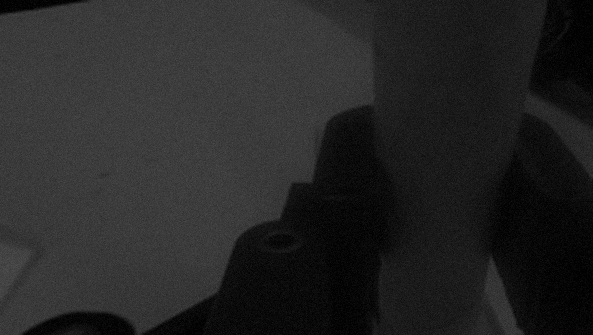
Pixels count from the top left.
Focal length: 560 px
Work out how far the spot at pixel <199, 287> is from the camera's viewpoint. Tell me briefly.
25.2 centimetres, roughly.
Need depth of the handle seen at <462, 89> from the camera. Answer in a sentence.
Its depth is about 7.2 centimetres.
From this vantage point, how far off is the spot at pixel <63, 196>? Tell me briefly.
Roughly 28.8 centimetres.
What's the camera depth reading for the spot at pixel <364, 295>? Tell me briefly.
About 8.2 centimetres.
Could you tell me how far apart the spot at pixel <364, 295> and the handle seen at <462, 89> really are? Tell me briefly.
3.3 centimetres
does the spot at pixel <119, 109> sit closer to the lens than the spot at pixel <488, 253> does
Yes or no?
no
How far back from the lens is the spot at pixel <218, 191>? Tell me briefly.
Around 29.8 centimetres.
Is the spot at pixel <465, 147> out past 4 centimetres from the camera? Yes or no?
yes
